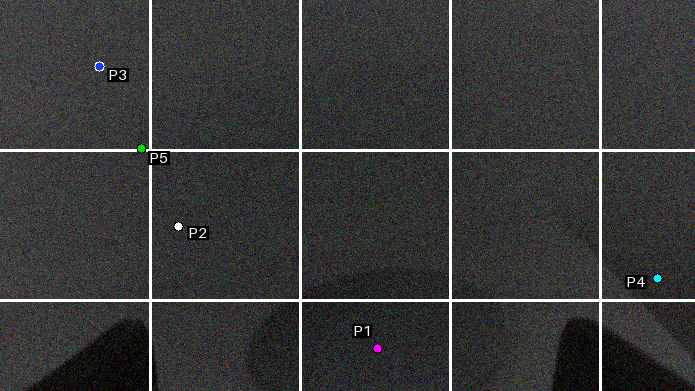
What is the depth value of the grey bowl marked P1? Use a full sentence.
The grey bowl marked P1 lies at roughly 489mm from the camera.
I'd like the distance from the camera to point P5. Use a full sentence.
The distance from the camera to point P5 is 623mm.
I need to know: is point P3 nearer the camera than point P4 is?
yep
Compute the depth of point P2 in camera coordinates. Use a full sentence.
The depth of point P2 is 651mm.
